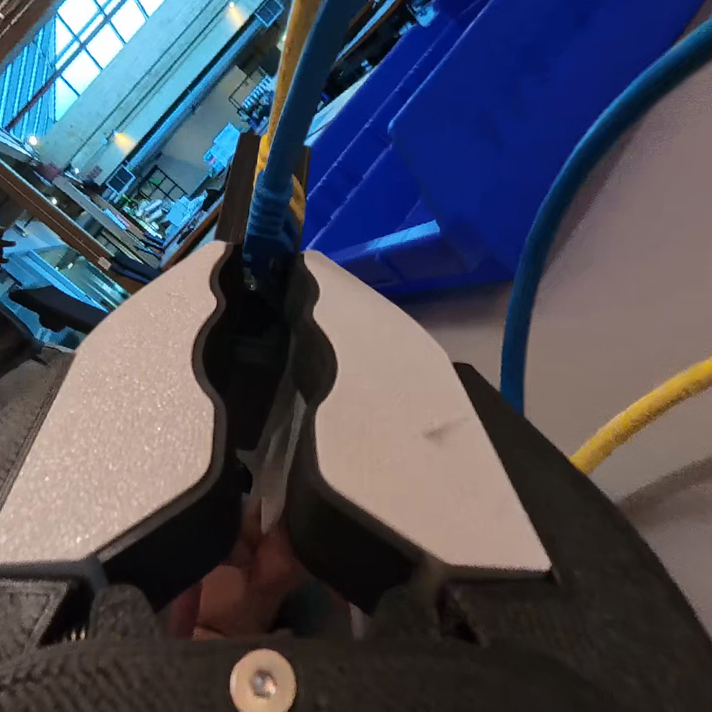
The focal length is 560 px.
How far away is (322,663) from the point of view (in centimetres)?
5.5

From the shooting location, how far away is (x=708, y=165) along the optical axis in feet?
0.814

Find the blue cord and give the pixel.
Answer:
(326,5)

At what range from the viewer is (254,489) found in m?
0.215

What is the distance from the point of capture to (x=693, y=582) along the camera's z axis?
15.3cm

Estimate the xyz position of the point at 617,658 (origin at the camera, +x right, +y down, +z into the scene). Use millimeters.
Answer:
(25, 29, 65)

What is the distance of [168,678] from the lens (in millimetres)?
52

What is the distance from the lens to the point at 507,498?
0.078 metres

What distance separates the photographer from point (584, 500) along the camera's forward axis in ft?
0.262

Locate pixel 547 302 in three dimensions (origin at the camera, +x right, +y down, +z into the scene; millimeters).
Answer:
(80, -27, 265)

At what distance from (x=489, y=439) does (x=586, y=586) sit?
0.070 feet

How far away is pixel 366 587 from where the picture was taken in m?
0.076
